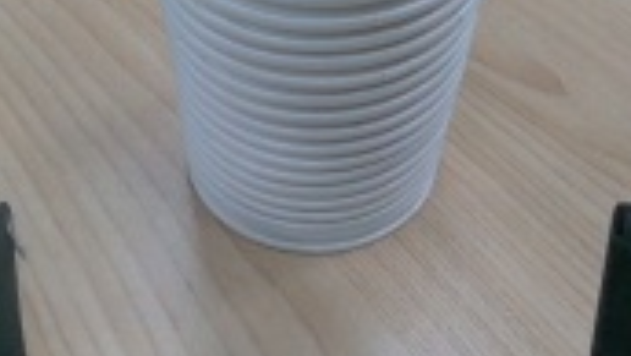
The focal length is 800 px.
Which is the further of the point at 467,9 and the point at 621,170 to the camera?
the point at 621,170

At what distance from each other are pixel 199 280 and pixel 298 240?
0.093 ft

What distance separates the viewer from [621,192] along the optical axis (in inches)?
9.06

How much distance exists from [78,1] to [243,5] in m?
0.143

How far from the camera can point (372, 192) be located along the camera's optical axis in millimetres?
198

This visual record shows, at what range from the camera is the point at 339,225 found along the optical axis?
0.675 feet

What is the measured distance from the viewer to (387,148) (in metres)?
0.186

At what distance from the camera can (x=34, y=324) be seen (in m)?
0.200

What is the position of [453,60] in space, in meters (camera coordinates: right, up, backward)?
(0.030, 0.026, -0.180)

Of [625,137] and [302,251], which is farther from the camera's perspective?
[625,137]

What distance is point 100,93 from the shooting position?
0.247 metres

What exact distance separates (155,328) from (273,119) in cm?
6.6

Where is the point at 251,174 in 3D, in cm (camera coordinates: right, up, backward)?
(-1.6, 0.1, -19.2)

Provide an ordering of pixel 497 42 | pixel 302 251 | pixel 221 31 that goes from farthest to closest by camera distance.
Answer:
pixel 497 42 > pixel 302 251 > pixel 221 31

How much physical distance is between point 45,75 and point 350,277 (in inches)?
4.68

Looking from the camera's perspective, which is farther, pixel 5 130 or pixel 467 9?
pixel 5 130

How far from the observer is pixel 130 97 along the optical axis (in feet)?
0.808

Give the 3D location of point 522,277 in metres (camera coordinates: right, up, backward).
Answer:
(0.054, -0.026, -0.213)

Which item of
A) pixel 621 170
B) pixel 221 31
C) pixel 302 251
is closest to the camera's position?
pixel 221 31

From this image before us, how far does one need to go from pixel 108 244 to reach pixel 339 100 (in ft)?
0.279

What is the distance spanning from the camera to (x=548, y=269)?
215 mm

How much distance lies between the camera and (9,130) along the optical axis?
237 mm
